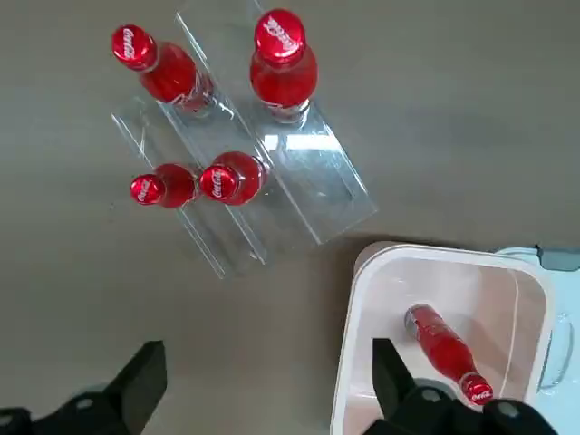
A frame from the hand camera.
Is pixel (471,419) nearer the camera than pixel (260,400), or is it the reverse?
Pixel (471,419).
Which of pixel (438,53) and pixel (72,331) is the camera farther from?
Pixel (72,331).
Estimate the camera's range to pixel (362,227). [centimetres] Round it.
53 centimetres.
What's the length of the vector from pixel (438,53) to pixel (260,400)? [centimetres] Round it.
60 centimetres.
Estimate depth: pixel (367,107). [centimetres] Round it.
50 centimetres.
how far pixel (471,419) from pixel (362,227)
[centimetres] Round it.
45 centimetres.
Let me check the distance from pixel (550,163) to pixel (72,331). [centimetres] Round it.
79 centimetres.
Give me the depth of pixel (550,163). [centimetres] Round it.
51 centimetres.
